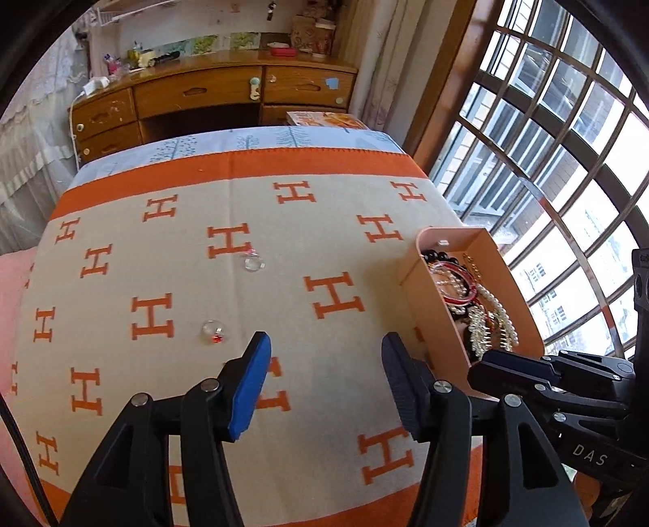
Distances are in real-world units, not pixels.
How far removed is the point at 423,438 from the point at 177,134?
114.8 centimetres

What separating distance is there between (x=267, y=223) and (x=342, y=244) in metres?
0.086

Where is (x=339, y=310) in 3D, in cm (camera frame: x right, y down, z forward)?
(1.5, 3.2, 22.5)

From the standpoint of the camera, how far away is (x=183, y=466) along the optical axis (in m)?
0.041

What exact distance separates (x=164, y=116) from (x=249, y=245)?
0.915 m

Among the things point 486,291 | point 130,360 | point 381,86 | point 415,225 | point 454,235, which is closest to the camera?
point 130,360

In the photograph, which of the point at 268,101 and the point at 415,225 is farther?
the point at 268,101

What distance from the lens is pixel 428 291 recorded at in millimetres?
207

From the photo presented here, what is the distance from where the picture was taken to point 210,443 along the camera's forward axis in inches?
1.97

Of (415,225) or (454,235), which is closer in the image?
(454,235)

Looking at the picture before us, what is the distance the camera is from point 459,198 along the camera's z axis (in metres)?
1.208

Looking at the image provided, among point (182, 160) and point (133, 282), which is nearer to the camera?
point (133, 282)

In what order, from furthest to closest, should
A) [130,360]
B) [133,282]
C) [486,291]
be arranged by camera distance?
[486,291], [133,282], [130,360]

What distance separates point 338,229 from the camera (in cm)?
28.0

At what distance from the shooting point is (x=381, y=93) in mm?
758

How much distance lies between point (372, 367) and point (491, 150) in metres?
0.704

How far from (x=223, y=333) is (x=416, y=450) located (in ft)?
0.633

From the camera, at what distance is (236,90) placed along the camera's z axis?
0.670 metres

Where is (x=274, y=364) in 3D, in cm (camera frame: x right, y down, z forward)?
(-3.9, 7.1, 18.9)

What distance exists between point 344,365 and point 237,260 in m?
0.140

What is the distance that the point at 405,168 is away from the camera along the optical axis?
0.392 m

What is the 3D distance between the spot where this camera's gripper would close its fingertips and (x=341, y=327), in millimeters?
88

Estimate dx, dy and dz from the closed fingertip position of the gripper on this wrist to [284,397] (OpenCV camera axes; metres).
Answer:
(-0.029, 0.060, 0.045)

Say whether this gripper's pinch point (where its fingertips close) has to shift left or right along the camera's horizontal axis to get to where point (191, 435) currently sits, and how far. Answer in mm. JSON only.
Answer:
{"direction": "left", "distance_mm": 36}

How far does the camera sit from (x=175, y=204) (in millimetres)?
263

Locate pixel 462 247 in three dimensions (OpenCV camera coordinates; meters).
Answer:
(0.182, -0.037, 0.288)

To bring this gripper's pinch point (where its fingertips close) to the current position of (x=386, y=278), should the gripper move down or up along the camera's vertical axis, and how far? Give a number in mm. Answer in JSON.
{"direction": "up", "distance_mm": 31}
